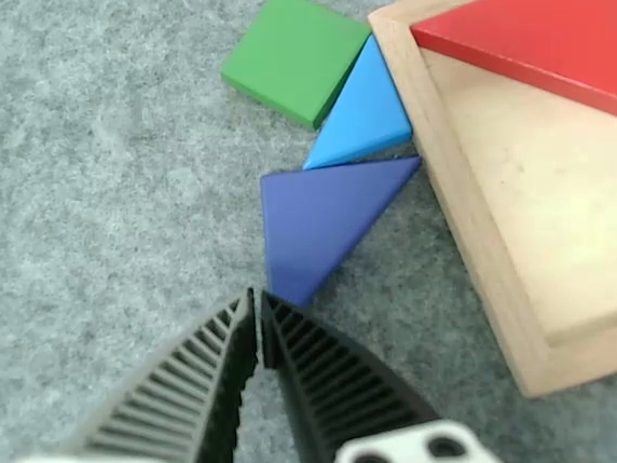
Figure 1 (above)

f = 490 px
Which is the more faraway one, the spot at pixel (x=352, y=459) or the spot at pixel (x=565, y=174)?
spot at pixel (x=565, y=174)

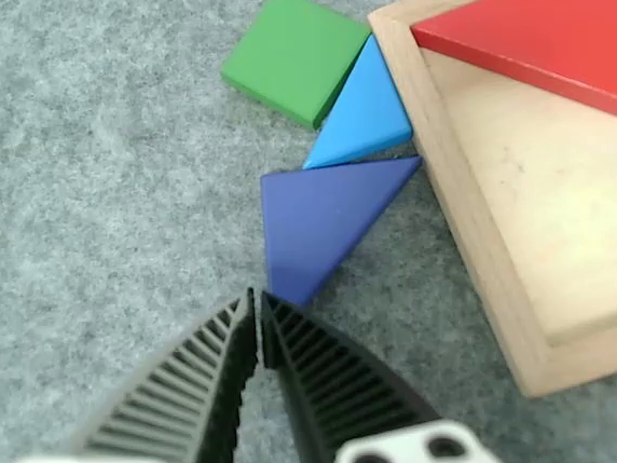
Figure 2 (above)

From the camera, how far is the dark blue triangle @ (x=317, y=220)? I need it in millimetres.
138

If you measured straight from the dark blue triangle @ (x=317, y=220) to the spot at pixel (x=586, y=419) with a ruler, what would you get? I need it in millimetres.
88

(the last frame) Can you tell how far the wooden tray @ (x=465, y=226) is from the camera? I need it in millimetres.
132

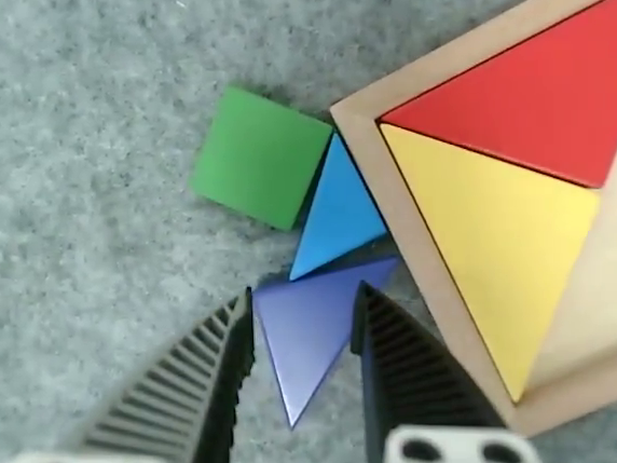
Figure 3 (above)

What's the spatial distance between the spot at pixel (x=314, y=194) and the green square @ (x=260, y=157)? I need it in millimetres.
21

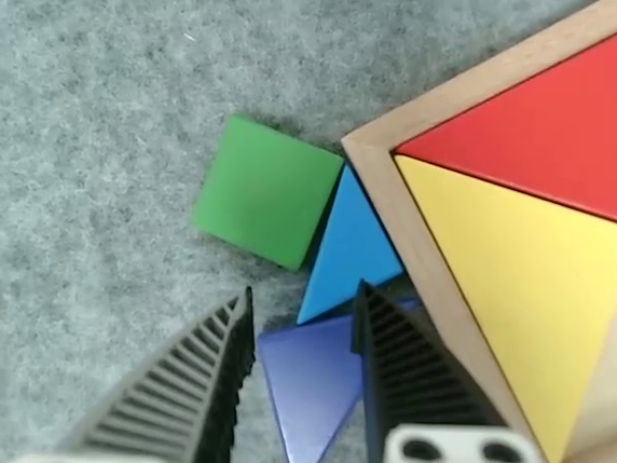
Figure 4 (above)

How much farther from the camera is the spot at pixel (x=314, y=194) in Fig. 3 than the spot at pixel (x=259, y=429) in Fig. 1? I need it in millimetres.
23

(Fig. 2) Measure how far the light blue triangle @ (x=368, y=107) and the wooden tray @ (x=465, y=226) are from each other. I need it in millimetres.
45

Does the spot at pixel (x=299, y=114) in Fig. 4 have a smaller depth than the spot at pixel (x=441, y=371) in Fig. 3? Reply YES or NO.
NO.

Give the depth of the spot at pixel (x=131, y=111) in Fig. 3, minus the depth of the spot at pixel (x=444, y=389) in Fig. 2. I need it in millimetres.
30

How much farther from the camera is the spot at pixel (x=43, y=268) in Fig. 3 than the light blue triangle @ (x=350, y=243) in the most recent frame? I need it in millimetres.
29

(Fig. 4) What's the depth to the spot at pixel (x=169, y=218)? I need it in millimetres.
155

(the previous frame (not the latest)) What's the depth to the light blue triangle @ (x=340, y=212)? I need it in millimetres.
153

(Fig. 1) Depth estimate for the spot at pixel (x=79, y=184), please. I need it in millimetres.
160

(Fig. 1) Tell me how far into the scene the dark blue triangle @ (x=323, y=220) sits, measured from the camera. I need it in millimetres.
138

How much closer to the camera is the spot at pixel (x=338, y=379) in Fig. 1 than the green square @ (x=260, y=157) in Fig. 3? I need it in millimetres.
59

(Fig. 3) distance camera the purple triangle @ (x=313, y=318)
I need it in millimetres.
155

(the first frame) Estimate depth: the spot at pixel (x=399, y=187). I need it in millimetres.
139

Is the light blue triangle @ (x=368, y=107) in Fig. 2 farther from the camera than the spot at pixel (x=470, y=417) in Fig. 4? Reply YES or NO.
YES.

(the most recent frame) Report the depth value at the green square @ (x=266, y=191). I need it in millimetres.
142

